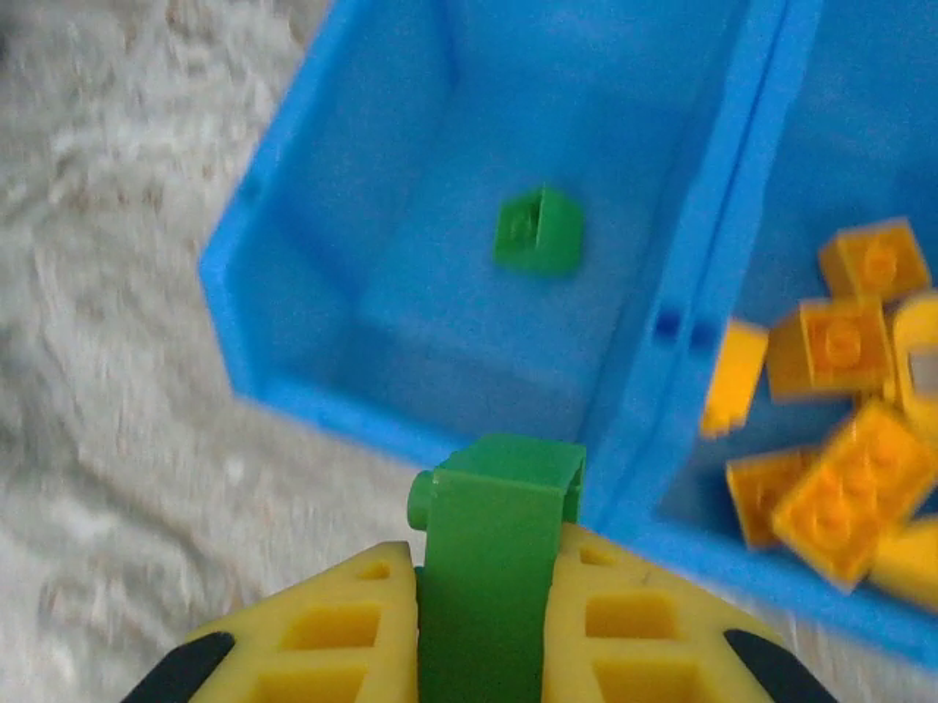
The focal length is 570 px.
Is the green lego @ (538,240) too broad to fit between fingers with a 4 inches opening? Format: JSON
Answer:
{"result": false}
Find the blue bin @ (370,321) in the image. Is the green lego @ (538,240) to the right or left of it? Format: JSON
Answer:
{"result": "right"}
